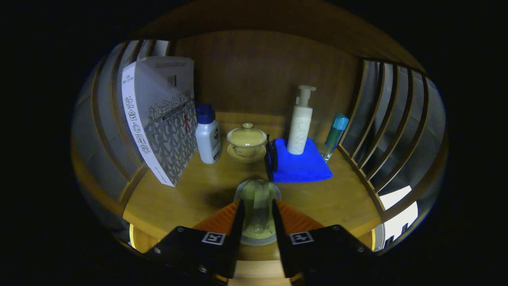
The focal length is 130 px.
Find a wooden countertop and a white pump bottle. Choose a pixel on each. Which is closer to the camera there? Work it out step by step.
Wooden countertop: pixel (190, 194), depth: about 19.2 cm
White pump bottle: pixel (300, 123), depth: about 25.4 cm
Depths: 19.2 < 25.4
Answer: wooden countertop
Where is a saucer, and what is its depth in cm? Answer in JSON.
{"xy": [247, 159], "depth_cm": 27.0}
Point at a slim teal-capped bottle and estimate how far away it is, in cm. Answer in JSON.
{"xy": [334, 135], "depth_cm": 25.7}
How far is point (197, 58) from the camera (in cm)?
21.4
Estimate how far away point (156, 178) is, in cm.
20.3
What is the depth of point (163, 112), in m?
0.15
